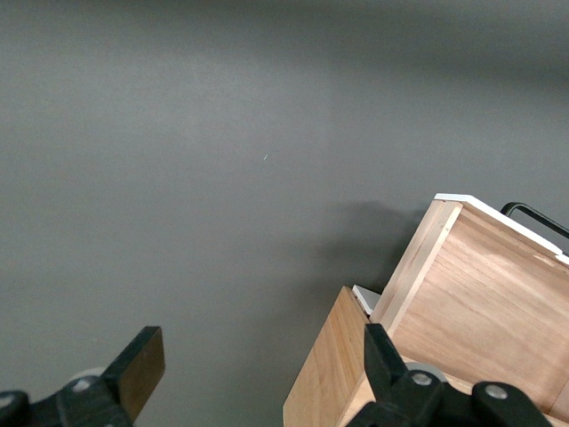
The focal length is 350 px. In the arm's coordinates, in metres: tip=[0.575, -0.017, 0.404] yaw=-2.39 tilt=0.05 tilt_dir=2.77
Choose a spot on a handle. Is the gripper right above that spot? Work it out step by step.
Handle: pixel (510, 206)
Going straight down, the gripper lands at: (275, 220)
Offset right in the image ≈ 0.310 m
Offset up in the image ≈ 0.031 m
Image right, in the arm's axes = (cos(yaw), sin(yaw)) = (cos(-2.39), sin(-2.39)) = (-0.731, -0.683)
Image up, in the arm's axes = (-sin(yaw), cos(yaw)) = (0.683, -0.731)
Move = offset right · image right + offset up · image up = 0.310 · (-0.731, -0.683) + 0.031 · (0.683, -0.731) = (-0.205, -0.234) m
Target = tip + move = (0.575, -0.017) + (-0.205, -0.234) = (0.370, -0.251) m
Length of the move = √((-0.205)² + (-0.234)²) = 0.311 m
Lined up (within 0.02 m)? 0.311 ≥ 0.02, so no
